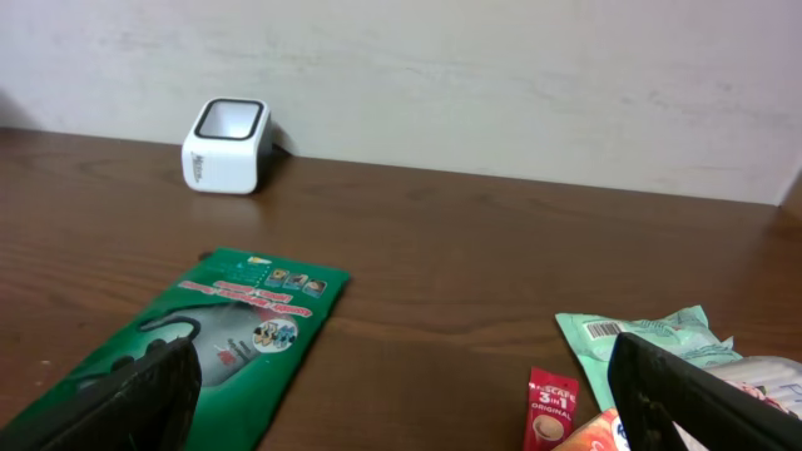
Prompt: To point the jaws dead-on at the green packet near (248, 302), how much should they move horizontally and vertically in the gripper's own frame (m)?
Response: left 0.119, down 0.120

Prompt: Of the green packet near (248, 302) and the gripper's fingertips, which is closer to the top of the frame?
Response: the green packet near (248, 302)

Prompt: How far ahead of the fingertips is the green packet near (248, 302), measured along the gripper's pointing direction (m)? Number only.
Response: 0.195

